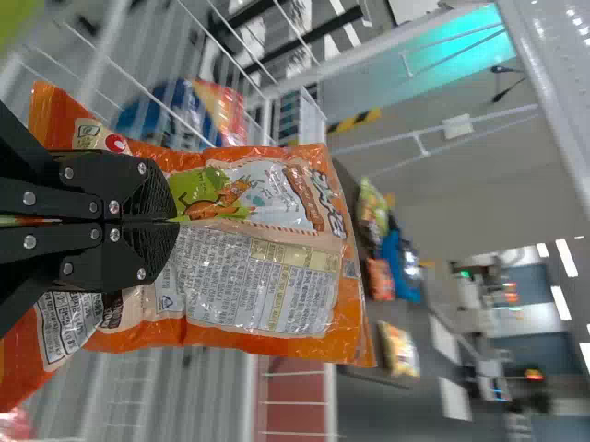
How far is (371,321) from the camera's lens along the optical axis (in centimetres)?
126.9

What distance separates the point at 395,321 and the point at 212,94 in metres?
1.25

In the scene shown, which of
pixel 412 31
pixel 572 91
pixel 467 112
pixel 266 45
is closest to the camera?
pixel 572 91

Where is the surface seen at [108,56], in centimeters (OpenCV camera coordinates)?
(-17.7, -15.2, 33.5)

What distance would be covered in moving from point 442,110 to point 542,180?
1.936ft

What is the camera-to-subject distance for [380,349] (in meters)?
1.27

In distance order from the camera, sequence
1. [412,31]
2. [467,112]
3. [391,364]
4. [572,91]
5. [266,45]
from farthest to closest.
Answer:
[266,45]
[467,112]
[391,364]
[412,31]
[572,91]

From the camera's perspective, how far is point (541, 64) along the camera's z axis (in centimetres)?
37.4

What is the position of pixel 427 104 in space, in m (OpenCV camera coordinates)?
(0.682, -0.612, 1.927)

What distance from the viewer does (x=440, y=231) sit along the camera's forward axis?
6.349 ft

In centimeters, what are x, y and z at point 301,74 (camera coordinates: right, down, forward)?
(0.4, -22.9, 57.0)

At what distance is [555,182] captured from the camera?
1540 millimetres

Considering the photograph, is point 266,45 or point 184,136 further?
point 266,45

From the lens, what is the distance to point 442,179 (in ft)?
5.49

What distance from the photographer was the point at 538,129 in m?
1.50

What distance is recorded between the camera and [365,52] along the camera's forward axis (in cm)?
51.9

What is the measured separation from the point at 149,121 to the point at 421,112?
68.32 inches

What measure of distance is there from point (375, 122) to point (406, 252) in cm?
84.1

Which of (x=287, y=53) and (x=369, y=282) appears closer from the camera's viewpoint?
(x=369, y=282)

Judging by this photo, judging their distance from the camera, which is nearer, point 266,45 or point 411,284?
point 411,284

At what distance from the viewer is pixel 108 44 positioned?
0.34 m

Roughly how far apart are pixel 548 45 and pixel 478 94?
1562 mm

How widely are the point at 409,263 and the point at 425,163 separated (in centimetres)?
49.1
